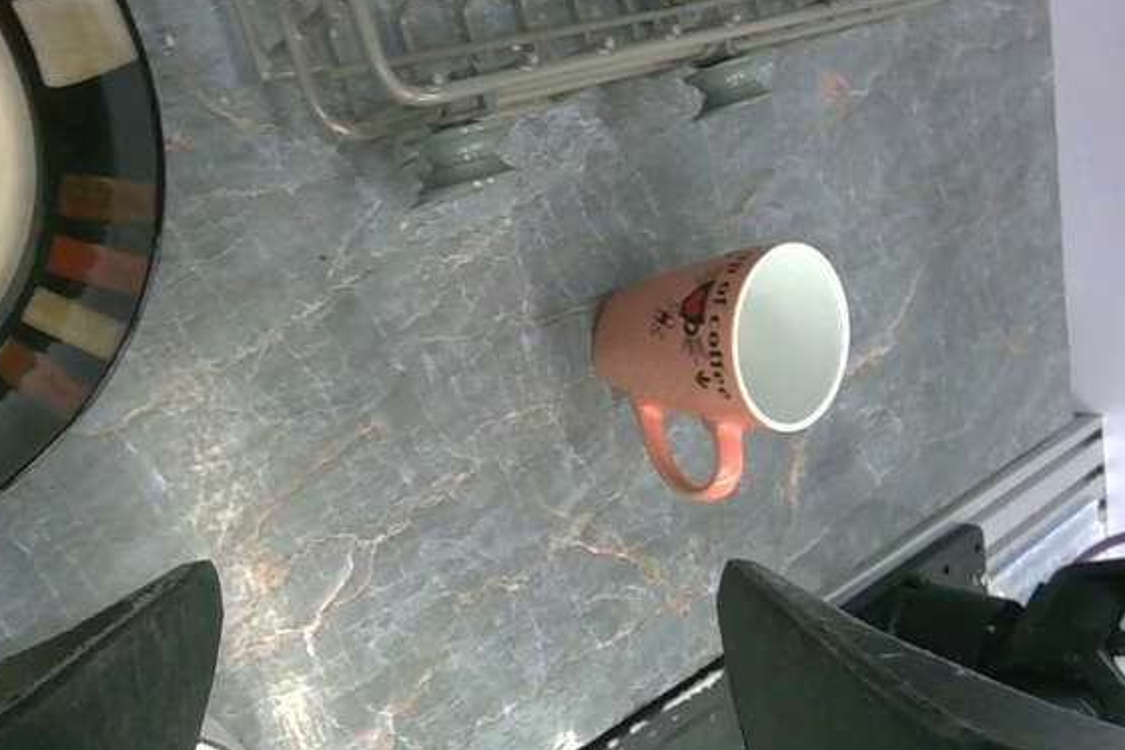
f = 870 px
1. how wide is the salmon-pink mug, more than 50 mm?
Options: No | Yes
Yes
